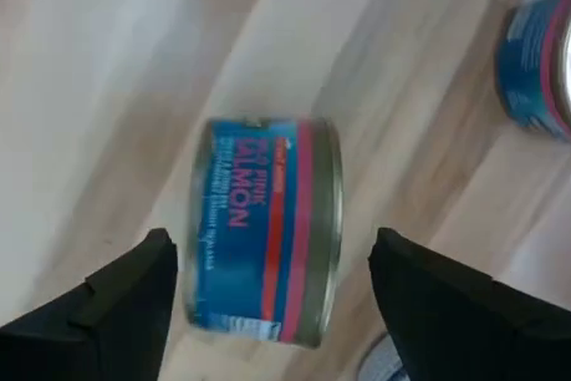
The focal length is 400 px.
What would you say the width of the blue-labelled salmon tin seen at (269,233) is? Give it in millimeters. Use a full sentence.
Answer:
A gripper closing on the blue-labelled salmon tin seen at (269,233) needs an opening of about 45 mm.
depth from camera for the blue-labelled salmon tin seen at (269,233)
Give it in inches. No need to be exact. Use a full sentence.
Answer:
The distance from the camera to the blue-labelled salmon tin seen at (269,233) is 5 in.
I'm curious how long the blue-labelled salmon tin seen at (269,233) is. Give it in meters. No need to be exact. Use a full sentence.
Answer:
The length of the blue-labelled salmon tin seen at (269,233) is about 0.07 m.
